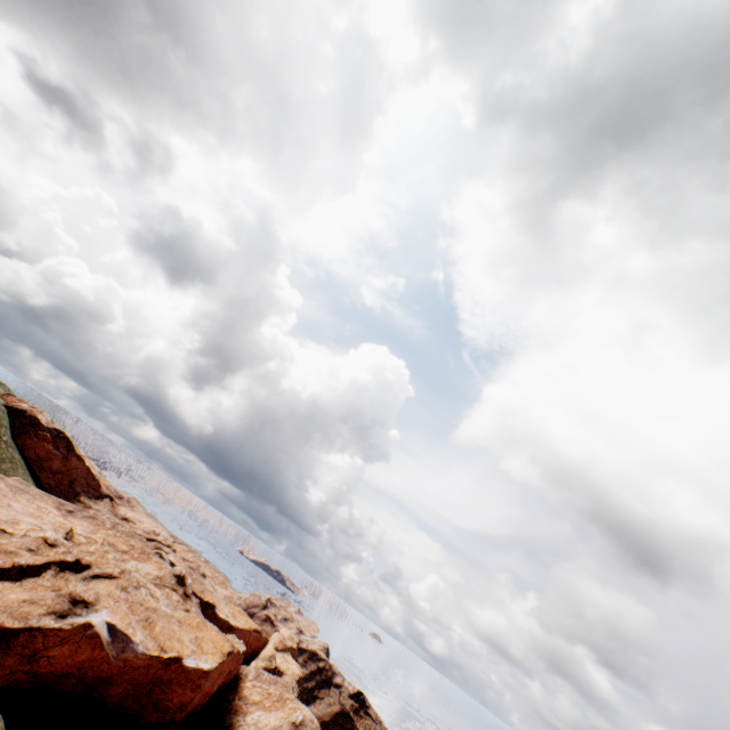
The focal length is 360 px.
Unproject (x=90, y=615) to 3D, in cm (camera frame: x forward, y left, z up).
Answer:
(3228, 2426, -2214)

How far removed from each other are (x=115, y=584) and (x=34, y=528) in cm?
1111

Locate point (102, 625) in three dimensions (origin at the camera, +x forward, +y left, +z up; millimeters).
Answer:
(31469, 22667, -22471)

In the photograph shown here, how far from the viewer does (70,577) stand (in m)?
38.1

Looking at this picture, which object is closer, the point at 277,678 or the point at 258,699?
the point at 258,699

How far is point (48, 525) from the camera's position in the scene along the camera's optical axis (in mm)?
43906

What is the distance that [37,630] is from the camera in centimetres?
2878

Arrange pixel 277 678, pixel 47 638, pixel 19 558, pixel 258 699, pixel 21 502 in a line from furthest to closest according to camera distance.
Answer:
pixel 277 678 → pixel 258 699 → pixel 21 502 → pixel 19 558 → pixel 47 638

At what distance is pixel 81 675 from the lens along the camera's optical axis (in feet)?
102

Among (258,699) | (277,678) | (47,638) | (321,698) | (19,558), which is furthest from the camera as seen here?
(321,698)

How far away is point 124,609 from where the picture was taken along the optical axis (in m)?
36.2

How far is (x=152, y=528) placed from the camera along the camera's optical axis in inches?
3118

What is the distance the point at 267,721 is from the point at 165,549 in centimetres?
3348

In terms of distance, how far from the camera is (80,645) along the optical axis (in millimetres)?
29312

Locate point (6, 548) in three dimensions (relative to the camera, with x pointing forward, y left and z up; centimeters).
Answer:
(3481, 3421, -1746)

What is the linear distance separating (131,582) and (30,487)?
73.8 ft

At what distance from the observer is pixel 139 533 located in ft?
239

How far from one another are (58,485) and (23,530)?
30.6 metres

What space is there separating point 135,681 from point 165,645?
131 inches

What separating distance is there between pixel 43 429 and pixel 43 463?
19.4 feet

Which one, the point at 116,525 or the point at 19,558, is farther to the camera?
the point at 116,525

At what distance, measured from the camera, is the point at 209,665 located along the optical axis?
3938 centimetres

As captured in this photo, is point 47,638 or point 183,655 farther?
point 183,655
